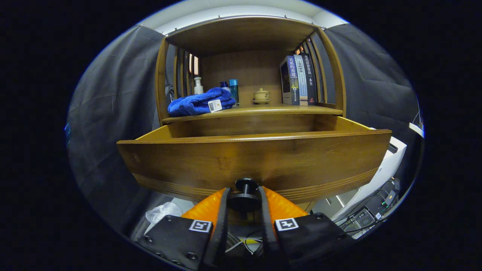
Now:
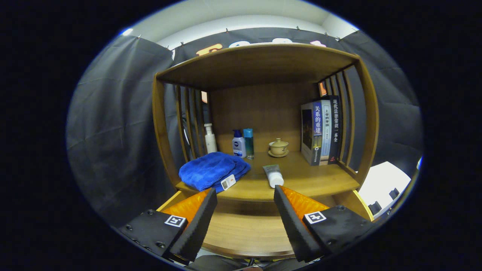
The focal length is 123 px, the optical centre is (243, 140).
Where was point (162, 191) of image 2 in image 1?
hidden
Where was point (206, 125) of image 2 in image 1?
[196, 78]
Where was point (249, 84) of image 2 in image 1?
[235, 50]
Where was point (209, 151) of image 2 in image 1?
hidden
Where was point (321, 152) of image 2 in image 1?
[299, 92]
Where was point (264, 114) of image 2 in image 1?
[248, 72]
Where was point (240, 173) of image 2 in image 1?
[226, 102]
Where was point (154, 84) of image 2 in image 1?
[163, 43]
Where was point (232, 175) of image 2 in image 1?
[218, 100]
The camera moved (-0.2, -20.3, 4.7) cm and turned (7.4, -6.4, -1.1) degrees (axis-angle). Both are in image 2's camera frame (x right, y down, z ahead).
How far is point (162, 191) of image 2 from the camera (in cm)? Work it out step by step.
Same point in image 1: hidden, so can't triangulate
Depth ≈ 80.9 cm
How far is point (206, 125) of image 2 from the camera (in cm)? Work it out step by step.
Same point in image 1: (196, 78)
Lens distortion: too large to triangulate
Depth ≈ 52.3 cm
